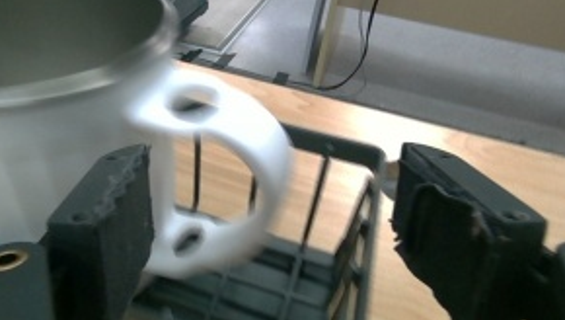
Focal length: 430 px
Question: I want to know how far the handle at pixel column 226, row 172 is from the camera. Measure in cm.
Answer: 29.3

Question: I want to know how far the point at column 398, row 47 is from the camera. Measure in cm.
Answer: 213.1

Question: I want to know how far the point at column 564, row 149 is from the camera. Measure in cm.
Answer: 164.3

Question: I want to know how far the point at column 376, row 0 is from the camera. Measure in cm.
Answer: 140.3

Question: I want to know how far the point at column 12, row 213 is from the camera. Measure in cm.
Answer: 9.2

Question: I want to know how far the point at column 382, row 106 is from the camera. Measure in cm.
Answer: 169.9

